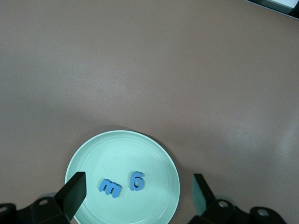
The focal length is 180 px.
1. Give the straight-line distance between the green plate at [93, 154] and the tool tip.
A) 126mm B) 441mm C) 290mm D) 191mm
D)
